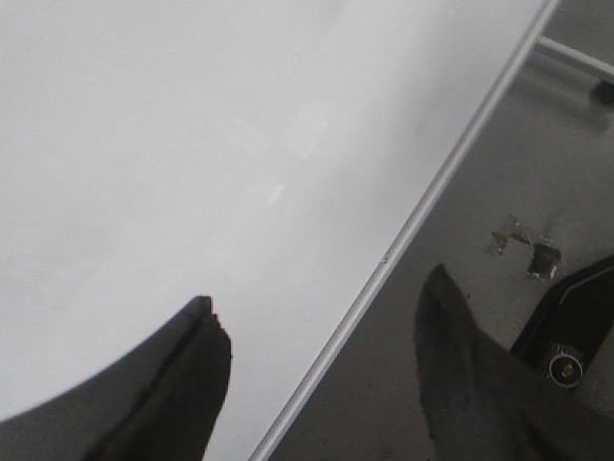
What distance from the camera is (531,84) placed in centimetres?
116.8

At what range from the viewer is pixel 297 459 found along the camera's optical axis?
1.08 m

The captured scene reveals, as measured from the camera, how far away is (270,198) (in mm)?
357

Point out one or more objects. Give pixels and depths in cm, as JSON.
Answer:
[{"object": "caster", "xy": [608, 94], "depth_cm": 112.6}]

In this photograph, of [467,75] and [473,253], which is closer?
[467,75]

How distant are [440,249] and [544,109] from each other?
15.47 inches

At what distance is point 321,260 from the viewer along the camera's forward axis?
0.40m

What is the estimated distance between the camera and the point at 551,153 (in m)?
1.12

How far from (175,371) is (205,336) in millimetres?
16

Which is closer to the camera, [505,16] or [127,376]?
[127,376]

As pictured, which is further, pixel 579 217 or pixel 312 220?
pixel 579 217

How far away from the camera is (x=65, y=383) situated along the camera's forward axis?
1.033 feet

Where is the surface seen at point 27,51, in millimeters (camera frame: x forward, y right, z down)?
(250, -133, -85)

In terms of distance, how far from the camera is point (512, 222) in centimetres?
110.7

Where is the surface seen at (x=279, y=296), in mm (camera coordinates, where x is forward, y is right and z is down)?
(389, -20, 49)

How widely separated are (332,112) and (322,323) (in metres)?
0.17

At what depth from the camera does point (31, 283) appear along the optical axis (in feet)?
0.94

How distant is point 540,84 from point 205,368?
1244 mm
